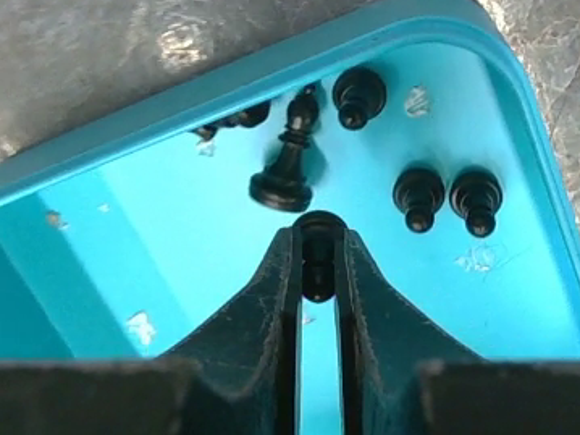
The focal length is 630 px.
Operator: Which is at a greater distance from the camera, the black pawn @ 317,257 or the spot at pixel 104,272? Return JSON.
Robot: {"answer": "spot at pixel 104,272"}
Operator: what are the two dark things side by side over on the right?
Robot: black chess pawns
Operator: Find out if the spot at pixel 374,190 is farther than 10 inches from the camera
Return JSON.
Robot: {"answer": false}
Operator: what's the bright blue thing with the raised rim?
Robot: a tray
Operator: How far away from the viewer does the tray @ 25,262 sit? Measure in inches. Return JSON.
Robot: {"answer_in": 9.1}
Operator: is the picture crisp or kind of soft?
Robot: kind of soft and blurry
Operator: depth of the spot at pixel 91,249 relative to the spot at pixel 571,42, how much more
Measure in inches. Return JSON.
Robot: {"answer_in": 2.3}
